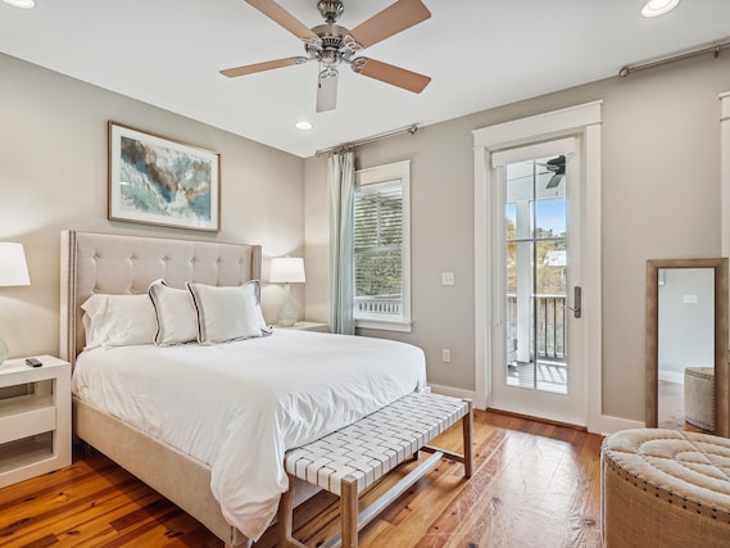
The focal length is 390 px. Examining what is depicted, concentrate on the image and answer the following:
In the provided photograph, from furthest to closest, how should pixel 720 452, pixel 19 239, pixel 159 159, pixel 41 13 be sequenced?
1. pixel 159 159
2. pixel 19 239
3. pixel 41 13
4. pixel 720 452

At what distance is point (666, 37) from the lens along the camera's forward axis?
7.86 ft

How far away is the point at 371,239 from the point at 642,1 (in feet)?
8.99

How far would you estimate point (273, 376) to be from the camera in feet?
5.86

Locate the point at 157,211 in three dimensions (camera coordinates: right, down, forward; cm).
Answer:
(-176, -53, 327)

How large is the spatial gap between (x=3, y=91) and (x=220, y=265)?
6.11 feet

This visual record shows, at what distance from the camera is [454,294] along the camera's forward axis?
358cm

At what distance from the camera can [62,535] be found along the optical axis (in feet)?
5.82

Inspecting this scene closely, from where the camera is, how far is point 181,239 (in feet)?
11.4

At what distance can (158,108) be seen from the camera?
10.8 feet

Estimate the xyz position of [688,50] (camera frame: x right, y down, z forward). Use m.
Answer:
(2.06, -1.43, 2.52)

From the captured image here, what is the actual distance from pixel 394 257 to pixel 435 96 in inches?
61.0

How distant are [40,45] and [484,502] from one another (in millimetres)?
3757

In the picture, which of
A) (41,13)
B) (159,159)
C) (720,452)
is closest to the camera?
(720,452)

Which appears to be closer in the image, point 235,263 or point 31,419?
point 31,419

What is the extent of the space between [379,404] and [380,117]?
2.56 meters

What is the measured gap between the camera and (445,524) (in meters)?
1.89

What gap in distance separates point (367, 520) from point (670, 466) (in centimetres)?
120

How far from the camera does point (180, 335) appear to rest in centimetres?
264

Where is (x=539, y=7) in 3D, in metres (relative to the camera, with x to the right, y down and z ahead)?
(0.93, -1.43, 2.10)

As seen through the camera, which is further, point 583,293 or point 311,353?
point 583,293

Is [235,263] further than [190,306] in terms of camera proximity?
Yes

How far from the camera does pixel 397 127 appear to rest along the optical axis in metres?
3.79
